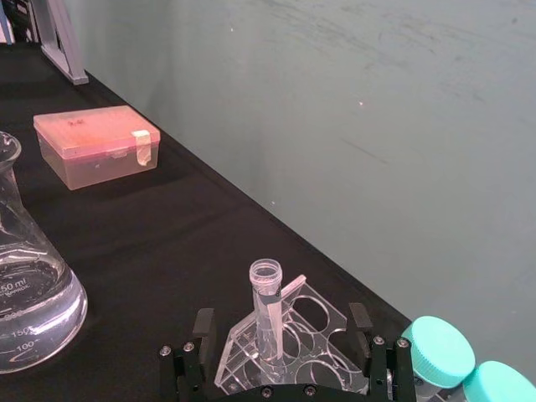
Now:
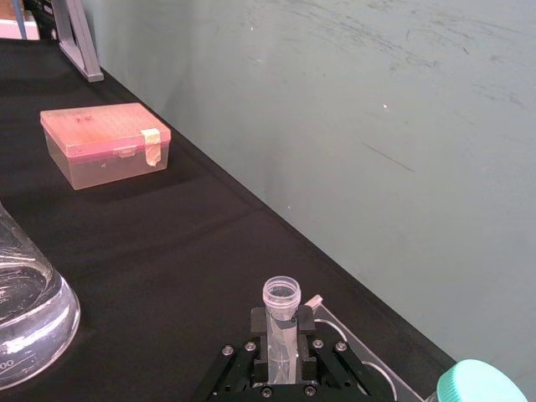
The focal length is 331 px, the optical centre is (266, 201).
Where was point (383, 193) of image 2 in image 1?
[361, 186]
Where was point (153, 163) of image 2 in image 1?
[144, 163]
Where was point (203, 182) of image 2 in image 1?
[192, 179]
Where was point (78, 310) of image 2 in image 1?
[85, 298]
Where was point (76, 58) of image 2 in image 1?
[60, 61]
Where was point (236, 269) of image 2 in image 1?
[227, 258]
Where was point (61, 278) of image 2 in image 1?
[70, 270]
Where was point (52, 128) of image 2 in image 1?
[46, 132]
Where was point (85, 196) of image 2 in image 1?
[81, 195]
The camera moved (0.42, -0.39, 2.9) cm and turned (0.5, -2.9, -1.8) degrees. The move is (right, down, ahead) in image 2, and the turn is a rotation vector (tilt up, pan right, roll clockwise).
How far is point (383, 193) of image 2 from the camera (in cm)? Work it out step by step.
Same point in image 1: (361, 186)
Lens distortion: small
With the camera's turn undone = (361, 186) rotated by (-0.5, 2.9, 1.8) degrees = (380, 192)
Shift in x = 380 − 383 = -3 px, too small to triangulate
Estimated depth ≈ 67.5 cm
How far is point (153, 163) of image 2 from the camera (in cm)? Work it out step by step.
Same point in image 1: (144, 163)
Lens distortion: small
With the camera's turn undone = (144, 163) rotated by (-0.5, 2.9, 1.8) degrees = (164, 163)
Shift in x = 164 − 153 = 11 px
Pixels from centre = 164 − 266 = -102 px
Depth = (focal length × move right − pixels from centre × move ahead) / shift = (331 × 0.42 − (-102) × 2.9) / 11 = (139.02 − (-295.8)) / 11 = 434.82 / 11 = 39.5 cm
